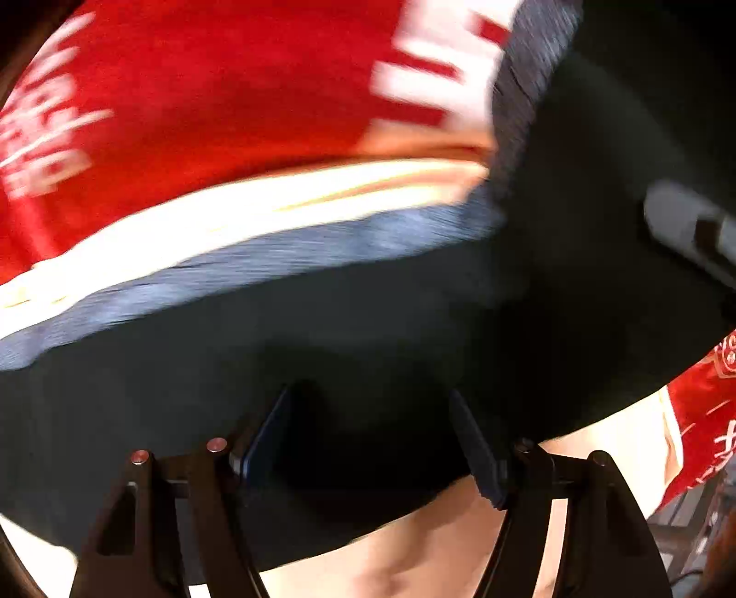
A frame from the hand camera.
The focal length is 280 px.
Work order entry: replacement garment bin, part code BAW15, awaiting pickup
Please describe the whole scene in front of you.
A large piece of black fabric with a grey-blue edge fills most of my view. Red material with white printing lies behind it, along with some pale, cream-coloured material. My two dark gripper fingers reach in from the bottom of the picture.
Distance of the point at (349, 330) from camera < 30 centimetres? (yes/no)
yes
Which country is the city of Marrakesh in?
Morocco
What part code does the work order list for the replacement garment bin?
BAW15
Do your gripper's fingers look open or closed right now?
Open, with a wide gap
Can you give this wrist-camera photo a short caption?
Dark fabric close up, beside red printed cloth
